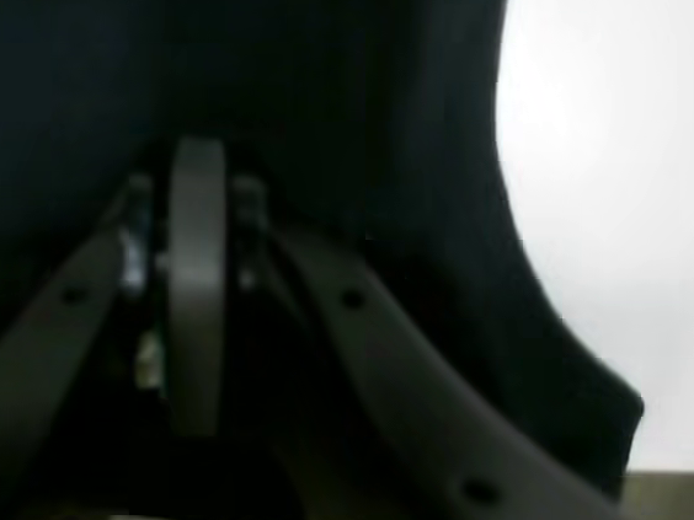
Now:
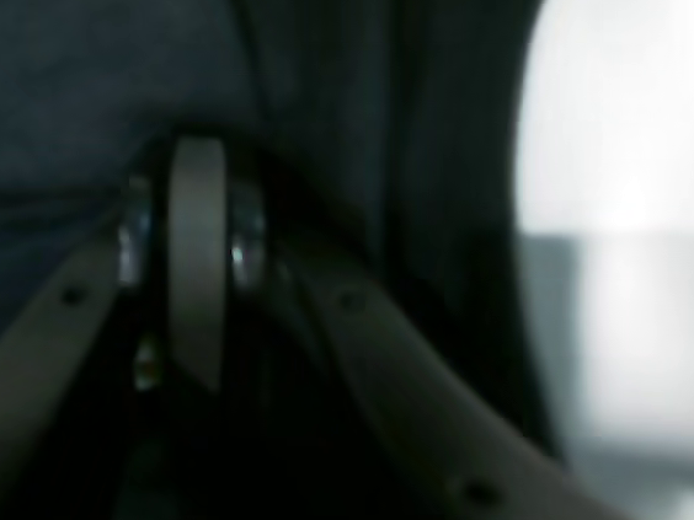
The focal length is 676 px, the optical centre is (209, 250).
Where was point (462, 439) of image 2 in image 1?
on the gripper
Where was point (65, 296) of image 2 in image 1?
on the gripper
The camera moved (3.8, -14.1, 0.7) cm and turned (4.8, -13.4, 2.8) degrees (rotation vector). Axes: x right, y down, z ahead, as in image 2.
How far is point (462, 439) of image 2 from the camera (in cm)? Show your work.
In image 1: it moves with the camera, so can't triangulate
Depth by eye ≈ 6.3 cm
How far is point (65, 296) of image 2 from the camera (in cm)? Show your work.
In image 1: it moves with the camera, so can't triangulate
Depth by eye ≈ 8.8 cm
